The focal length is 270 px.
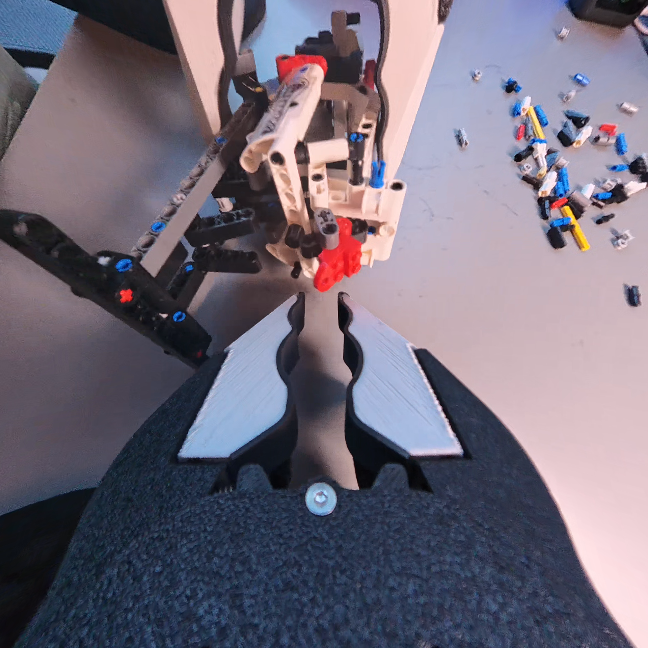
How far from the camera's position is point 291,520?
0.05 metres

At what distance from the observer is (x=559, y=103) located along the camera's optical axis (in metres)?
0.27

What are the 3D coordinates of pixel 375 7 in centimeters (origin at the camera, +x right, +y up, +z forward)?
(5.2, 32.1, 27.6)

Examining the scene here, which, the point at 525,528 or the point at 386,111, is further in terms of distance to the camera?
the point at 386,111

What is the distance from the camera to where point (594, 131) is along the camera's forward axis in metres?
0.26

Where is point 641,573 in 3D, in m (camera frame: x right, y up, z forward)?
(0.173, -0.136, 0.148)

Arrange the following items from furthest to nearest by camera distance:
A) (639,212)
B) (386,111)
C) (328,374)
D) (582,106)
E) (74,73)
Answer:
(582,106) > (639,212) > (74,73) > (328,374) > (386,111)

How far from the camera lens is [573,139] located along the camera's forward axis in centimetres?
24.5

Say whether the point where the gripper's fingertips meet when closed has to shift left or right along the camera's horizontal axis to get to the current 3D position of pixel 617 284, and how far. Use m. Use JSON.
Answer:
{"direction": "right", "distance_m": 0.225}

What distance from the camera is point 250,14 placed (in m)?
0.23

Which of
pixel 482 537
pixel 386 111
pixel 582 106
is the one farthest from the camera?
pixel 582 106

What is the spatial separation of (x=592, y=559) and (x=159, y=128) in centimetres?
37.8

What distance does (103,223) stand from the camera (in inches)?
6.60

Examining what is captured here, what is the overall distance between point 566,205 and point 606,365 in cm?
13.3

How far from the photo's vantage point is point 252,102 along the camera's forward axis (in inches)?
5.23

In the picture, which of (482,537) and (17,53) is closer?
(482,537)

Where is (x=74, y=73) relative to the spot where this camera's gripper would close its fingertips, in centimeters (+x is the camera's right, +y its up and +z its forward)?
(-18.2, 16.9, 4.6)

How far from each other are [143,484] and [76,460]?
11.2 centimetres

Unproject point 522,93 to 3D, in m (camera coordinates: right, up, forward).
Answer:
(0.193, 0.225, 0.265)

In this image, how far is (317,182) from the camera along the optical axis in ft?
0.35

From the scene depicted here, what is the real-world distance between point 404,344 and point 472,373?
9.9 cm

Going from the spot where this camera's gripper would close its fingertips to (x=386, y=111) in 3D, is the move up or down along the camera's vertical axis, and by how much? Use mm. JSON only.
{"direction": "up", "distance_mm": 81}

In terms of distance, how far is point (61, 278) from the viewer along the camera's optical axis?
69mm

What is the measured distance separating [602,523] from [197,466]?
0.727ft

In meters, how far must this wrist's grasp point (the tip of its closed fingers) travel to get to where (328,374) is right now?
0.04

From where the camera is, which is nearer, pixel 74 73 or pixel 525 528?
pixel 525 528
